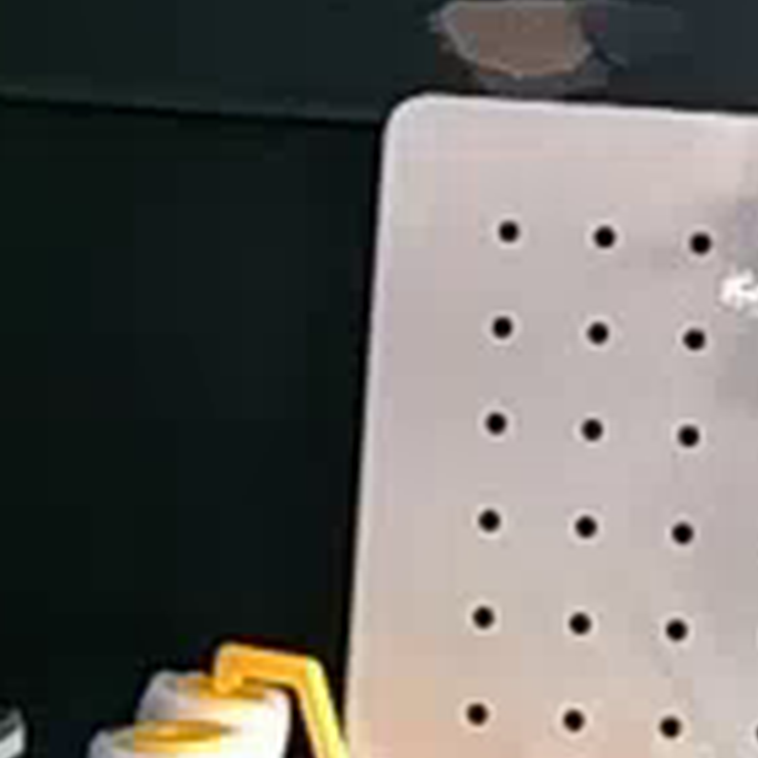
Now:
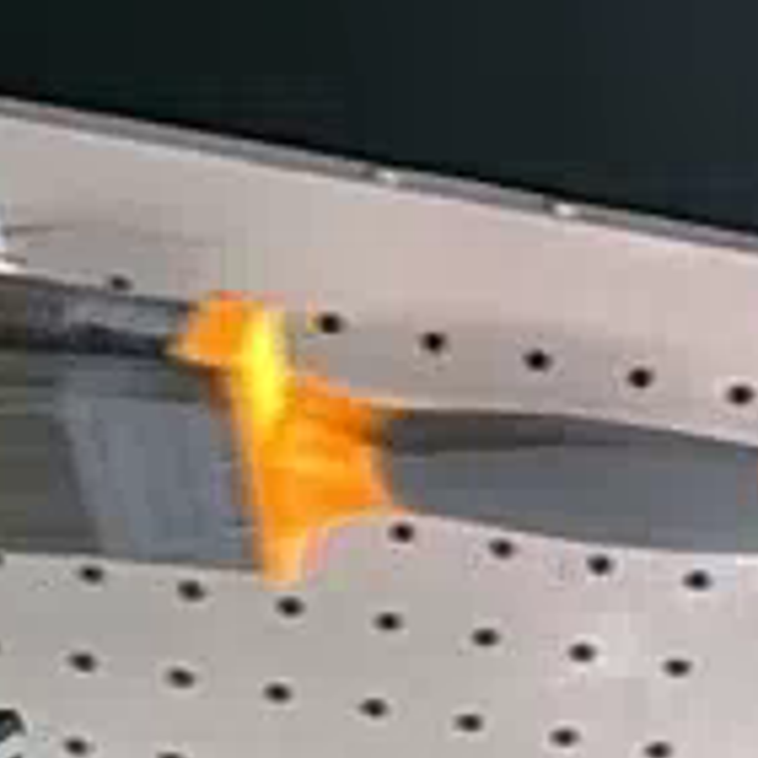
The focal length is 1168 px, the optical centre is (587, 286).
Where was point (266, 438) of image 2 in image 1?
out of view
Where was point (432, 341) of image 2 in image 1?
out of view
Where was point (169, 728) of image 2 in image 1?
out of view
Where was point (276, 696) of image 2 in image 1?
out of view
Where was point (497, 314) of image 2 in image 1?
out of view
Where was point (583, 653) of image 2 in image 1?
out of view
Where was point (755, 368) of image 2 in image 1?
out of view
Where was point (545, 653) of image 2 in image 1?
out of view
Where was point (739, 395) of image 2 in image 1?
out of view
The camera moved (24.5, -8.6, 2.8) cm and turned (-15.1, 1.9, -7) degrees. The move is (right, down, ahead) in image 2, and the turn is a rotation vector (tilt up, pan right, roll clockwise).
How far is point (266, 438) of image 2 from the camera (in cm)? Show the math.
Match in image 1: out of view, so can't triangulate
Depth ≈ 22.8 cm
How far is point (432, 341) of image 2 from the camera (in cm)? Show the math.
Match in image 1: out of view, so can't triangulate
Depth ≈ 32.6 cm
